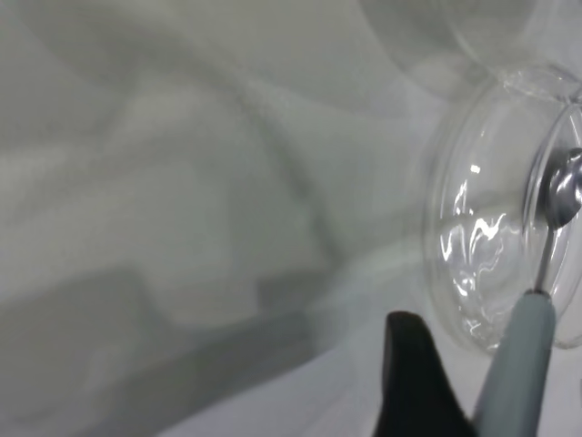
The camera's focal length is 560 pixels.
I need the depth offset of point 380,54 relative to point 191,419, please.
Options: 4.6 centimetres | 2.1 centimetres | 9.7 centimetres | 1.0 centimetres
2.1 centimetres

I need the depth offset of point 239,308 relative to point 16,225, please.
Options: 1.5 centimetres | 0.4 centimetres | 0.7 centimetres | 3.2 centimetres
3.2 centimetres

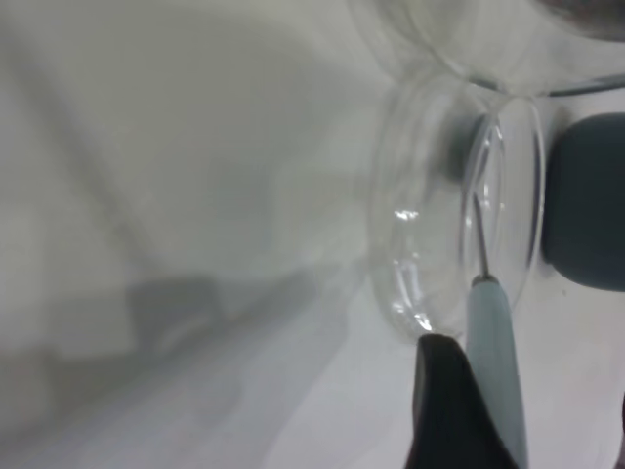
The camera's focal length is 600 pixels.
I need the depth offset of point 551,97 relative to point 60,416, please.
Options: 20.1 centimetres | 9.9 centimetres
20.1 centimetres

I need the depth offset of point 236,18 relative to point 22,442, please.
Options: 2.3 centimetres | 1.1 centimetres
2.3 centimetres

